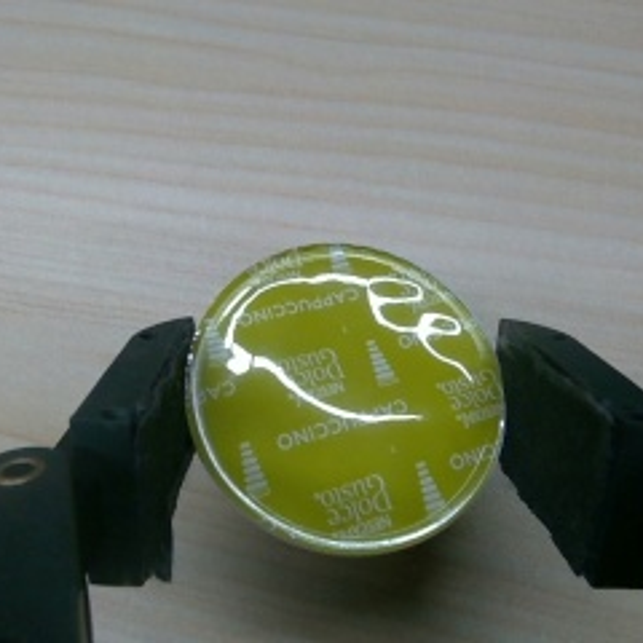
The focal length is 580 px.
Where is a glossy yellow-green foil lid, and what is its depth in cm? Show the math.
Location: (346, 395)
Opposite edges: (230, 283), (457, 511)
Apparent size = sqrt((457 - 230)**2 + (511 - 283)**2) = 322 px
Real size ~ 4.6 cm
Depth = focal length * real size / apparent size = 580 * 4.6 / 322 = 8.3 cm
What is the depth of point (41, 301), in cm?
14.2
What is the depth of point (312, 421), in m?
0.081
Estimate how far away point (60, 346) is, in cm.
13.8
